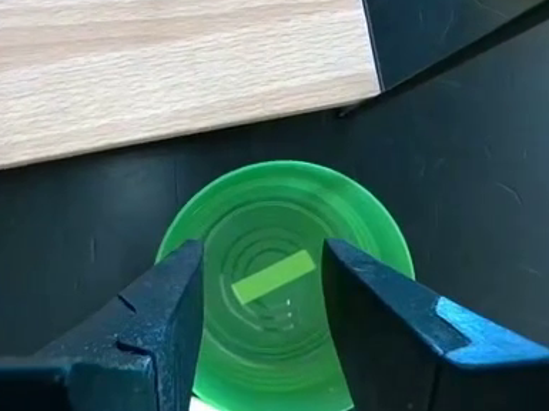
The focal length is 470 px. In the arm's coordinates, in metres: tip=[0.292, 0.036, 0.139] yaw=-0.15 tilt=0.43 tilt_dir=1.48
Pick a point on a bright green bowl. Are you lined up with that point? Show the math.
Bright green bowl: at (284, 286)
Going straight down, the gripper lands at: (259, 239)
Offset right in the picture ≈ 0.013 m
Offset up in the picture ≈ -0.024 m
Picture right, in the arm's axes = (cos(yaw), sin(yaw)) = (cos(-0.15), sin(-0.15)) = (0.989, -0.149)
Picture up, in the arm's axes = (-sin(yaw), cos(yaw)) = (0.149, 0.989)
Move = offset right × picture right + offset up × picture up = 0.013 × (0.989, -0.149) + (-0.024) × (0.149, 0.989) = (0.009, -0.026) m
New position = tip + move = (0.292, 0.036) + (0.009, -0.026) = (0.301, 0.010) m
Length of the move = √(0.009² + (-0.026)²) = 0.028 m
Lined up (within 0.02 m)? 0.028 ≥ 0.02, so no
